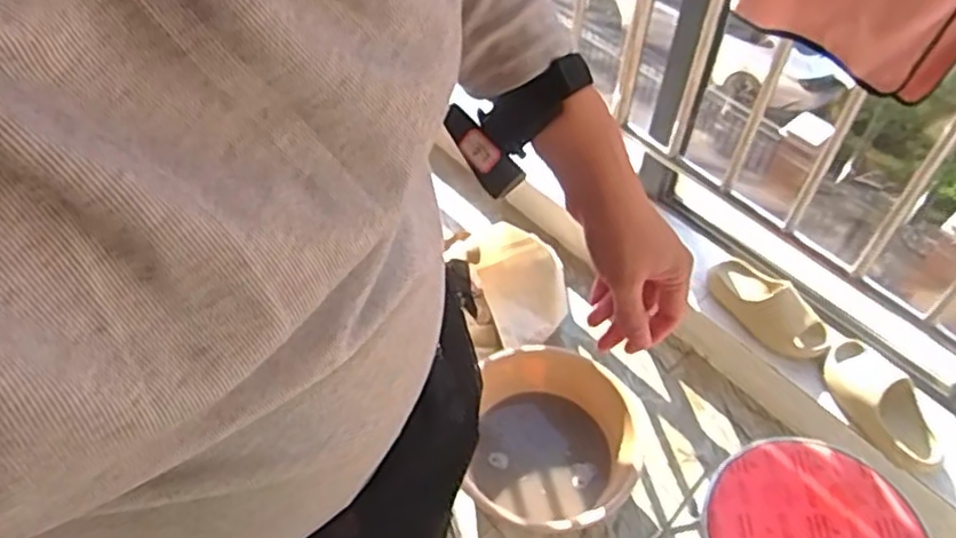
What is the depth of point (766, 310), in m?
1.482
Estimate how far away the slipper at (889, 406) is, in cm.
133.4
